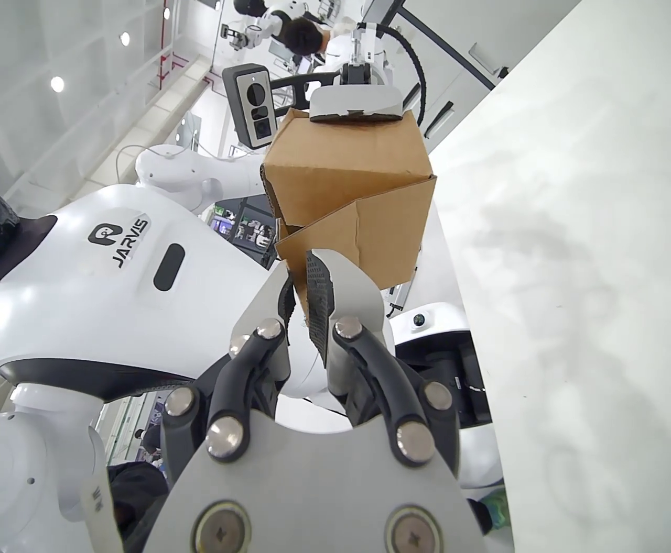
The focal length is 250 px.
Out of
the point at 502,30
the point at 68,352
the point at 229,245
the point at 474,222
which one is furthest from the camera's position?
the point at 502,30

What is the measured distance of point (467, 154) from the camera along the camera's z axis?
543mm

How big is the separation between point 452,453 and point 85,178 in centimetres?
720.5

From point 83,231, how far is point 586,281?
0.622 m

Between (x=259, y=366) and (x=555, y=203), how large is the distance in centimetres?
48.2

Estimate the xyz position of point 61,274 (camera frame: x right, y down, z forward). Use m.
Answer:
(-0.283, 0.002, 0.266)

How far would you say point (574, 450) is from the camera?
0.256 metres

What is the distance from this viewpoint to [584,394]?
0.870 feet

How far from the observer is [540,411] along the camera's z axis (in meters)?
0.301

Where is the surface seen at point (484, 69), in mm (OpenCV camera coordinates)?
(504, -622, 710)

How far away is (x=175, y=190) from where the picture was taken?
47.9 cm

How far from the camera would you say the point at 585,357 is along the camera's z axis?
10.84 inches

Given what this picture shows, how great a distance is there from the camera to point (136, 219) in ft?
1.044

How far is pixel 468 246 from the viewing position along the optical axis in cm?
47.9

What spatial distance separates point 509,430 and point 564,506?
9.6 cm

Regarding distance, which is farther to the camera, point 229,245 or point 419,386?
point 229,245

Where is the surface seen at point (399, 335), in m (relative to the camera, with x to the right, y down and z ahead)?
(0.317, 0.264, 1.027)

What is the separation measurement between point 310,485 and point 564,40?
2.366ft

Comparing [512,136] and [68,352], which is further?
[512,136]

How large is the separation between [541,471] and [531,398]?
8.4 centimetres

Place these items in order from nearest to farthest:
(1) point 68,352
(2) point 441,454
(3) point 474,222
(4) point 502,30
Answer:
(2) point 441,454
(1) point 68,352
(3) point 474,222
(4) point 502,30

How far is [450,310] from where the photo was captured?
2.887 feet

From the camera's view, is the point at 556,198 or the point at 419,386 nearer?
the point at 419,386
